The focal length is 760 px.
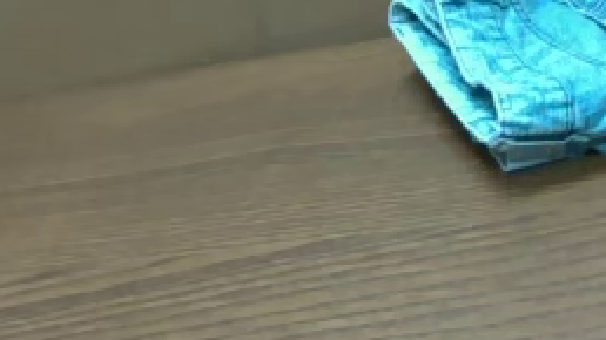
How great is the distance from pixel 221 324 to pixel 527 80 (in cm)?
20.5

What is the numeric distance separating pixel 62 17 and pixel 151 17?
0.08m

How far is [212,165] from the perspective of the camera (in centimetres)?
51.4

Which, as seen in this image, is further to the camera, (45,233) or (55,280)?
(45,233)

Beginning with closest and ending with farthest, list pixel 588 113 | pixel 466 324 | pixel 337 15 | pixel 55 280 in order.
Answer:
pixel 466 324, pixel 588 113, pixel 55 280, pixel 337 15

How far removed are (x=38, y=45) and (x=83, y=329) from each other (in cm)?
33.4

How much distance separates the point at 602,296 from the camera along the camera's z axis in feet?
1.14

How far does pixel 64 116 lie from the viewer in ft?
2.07

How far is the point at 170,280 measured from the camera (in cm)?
42.3

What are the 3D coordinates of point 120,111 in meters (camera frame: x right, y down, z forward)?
(-0.146, -0.048, 0.617)

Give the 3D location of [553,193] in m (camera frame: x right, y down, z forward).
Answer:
(0.135, 0.012, 0.413)

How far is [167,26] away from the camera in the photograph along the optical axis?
0.64 m

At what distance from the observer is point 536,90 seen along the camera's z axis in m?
0.40

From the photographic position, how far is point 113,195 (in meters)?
0.51

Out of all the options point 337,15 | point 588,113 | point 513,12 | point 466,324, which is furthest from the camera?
point 337,15

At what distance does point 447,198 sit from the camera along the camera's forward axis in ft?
1.41

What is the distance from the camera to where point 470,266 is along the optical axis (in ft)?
1.25

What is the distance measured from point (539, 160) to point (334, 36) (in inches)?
10.33

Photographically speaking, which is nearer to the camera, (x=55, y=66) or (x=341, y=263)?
(x=341, y=263)

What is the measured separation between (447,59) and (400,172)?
8.0 cm

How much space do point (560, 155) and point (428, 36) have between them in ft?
0.44

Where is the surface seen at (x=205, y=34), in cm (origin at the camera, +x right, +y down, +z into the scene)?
(-8.2, -11.6, 64.0)

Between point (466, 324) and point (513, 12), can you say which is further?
point (513, 12)
